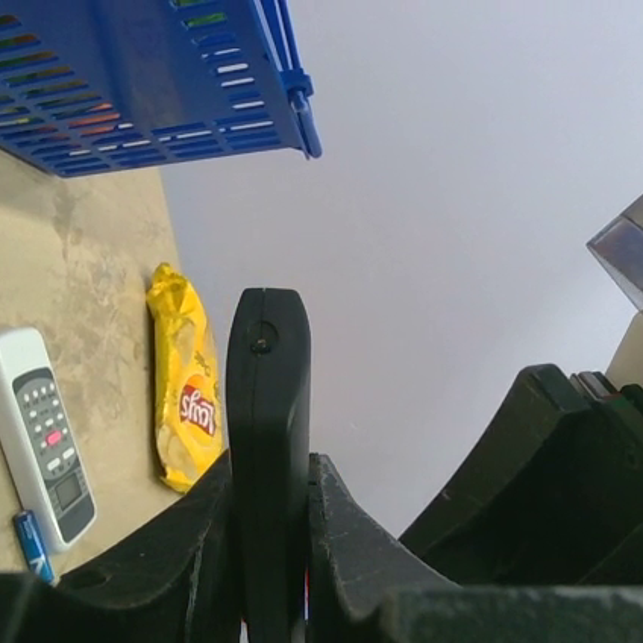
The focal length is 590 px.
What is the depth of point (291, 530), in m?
0.102
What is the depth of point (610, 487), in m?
0.156
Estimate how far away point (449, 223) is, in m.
0.760
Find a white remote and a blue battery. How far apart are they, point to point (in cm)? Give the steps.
White remote: pixel (12, 363), depth ~ 33.1 cm
Blue battery: pixel (25, 523), depth ~ 32.6 cm
Gap in the image plane ~ 9.0 cm
Depth gap = 33.1 - 32.6 = 0.5 cm
Distance = sqrt(gap in the image plane**2 + depth gap**2) = sqrt(9.0**2 + 0.5**2) = 9.0 cm
